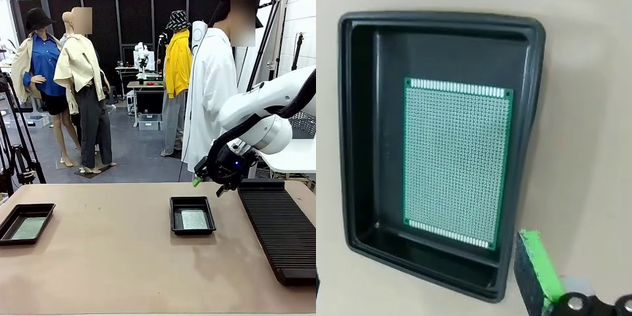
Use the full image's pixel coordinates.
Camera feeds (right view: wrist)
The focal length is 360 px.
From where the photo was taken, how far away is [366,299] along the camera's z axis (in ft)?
1.100

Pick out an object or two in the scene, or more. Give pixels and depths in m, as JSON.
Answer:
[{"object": "board", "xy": [458, 162], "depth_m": 0.250}]

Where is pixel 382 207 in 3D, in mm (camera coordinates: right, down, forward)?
(-76, 42, 287)

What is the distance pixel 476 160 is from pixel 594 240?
100 millimetres

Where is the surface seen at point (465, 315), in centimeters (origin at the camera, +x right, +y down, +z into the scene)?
(-0.5, 13.9, 29.3)

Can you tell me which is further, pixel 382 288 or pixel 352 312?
pixel 352 312

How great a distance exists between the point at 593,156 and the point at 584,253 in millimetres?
71

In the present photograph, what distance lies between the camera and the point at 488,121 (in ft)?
0.765

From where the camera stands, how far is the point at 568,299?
99 millimetres

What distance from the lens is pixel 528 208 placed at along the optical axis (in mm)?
243

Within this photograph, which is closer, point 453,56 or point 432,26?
point 432,26

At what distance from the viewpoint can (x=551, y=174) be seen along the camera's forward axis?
0.231 m

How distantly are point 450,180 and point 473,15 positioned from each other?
0.389ft

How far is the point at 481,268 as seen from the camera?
0.857 feet

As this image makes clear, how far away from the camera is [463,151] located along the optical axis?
247 millimetres

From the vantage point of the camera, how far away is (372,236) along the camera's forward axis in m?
0.284

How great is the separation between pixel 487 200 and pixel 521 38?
0.113 metres

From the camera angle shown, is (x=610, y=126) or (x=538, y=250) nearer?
(x=538, y=250)
